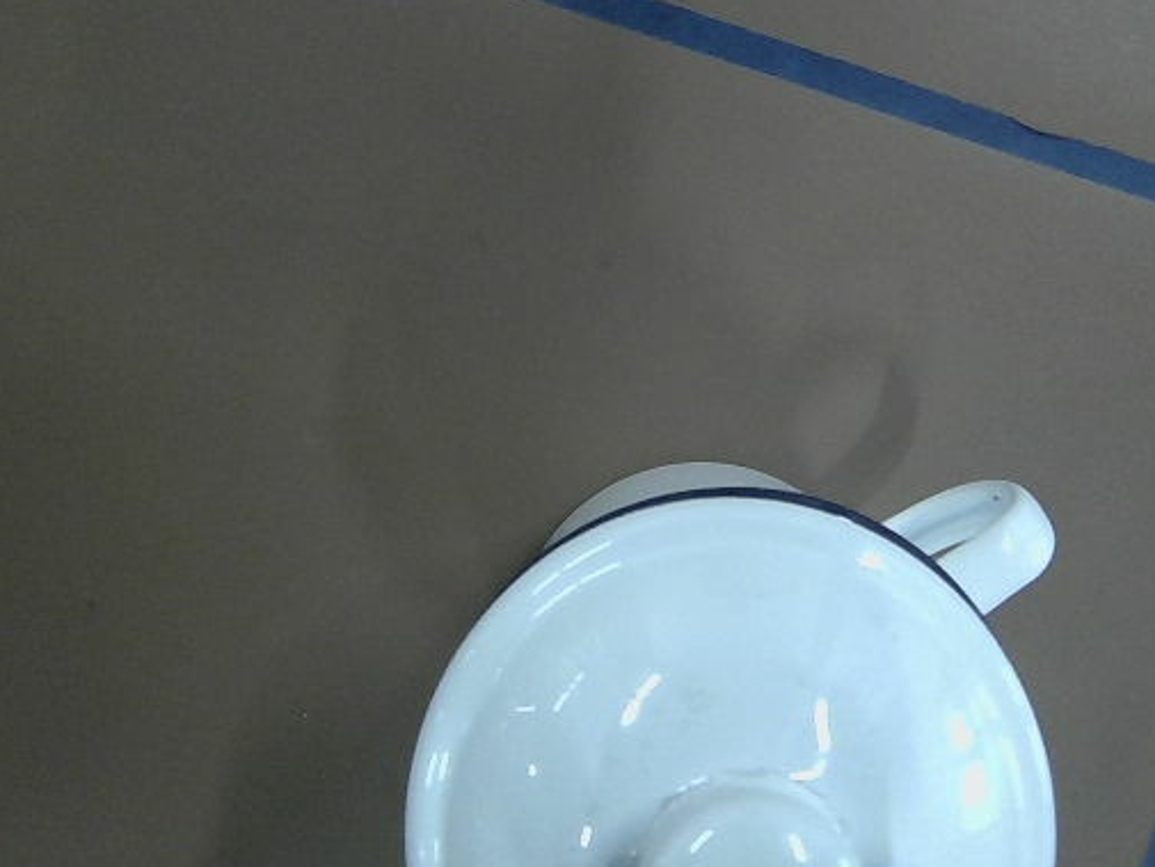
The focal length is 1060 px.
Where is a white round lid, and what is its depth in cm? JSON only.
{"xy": [705, 637], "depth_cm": 17.3}
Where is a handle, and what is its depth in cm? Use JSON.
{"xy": [984, 529], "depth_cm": 22.6}
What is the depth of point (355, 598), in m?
0.283
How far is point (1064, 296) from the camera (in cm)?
28.7
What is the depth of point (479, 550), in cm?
28.4
